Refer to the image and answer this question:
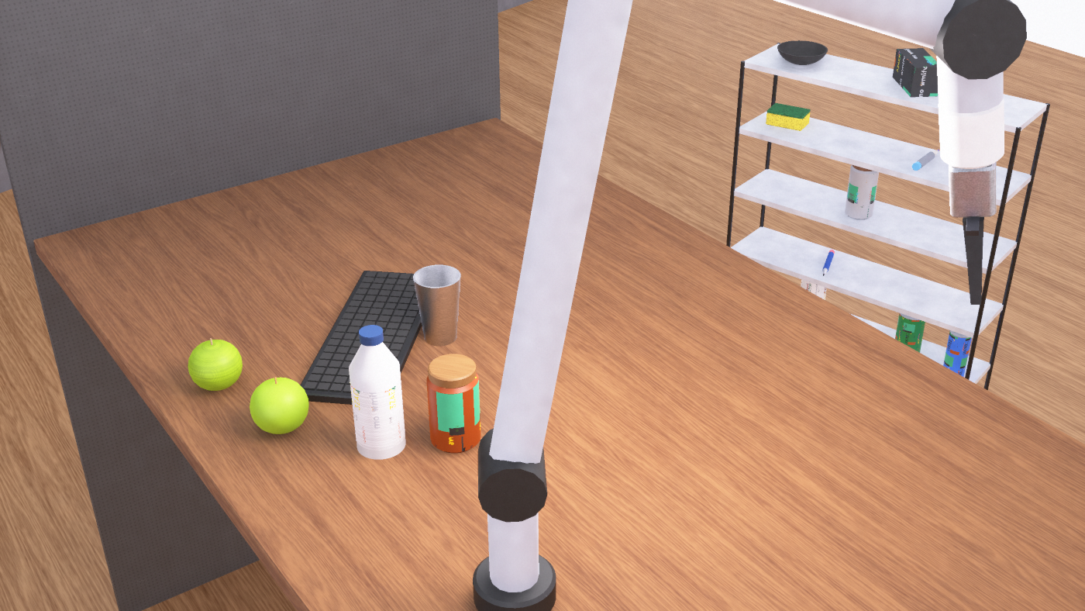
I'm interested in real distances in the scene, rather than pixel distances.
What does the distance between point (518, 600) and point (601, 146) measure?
0.523 meters

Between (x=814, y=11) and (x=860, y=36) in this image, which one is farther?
(x=860, y=36)

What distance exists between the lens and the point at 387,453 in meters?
1.578

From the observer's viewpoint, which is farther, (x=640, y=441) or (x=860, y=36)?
(x=860, y=36)

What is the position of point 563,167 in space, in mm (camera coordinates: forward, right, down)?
(1068, 19, -122)

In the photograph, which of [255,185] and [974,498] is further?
[255,185]

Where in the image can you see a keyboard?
(360,309)

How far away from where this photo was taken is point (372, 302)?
189.7cm

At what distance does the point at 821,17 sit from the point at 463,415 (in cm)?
510.2

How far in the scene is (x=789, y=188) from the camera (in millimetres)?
3152

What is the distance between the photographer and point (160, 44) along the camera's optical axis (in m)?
2.111

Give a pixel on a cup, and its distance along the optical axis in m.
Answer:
(438, 302), 1.768 m

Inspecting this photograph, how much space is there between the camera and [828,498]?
1507mm

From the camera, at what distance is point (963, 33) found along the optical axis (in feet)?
3.287

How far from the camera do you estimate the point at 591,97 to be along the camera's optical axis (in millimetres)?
1035

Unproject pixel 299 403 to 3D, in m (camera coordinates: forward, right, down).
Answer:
(1.602, -0.322, 0.130)

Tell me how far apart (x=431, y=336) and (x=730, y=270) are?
1.741ft

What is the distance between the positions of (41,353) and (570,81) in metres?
2.875

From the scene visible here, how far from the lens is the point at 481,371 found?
1757 millimetres
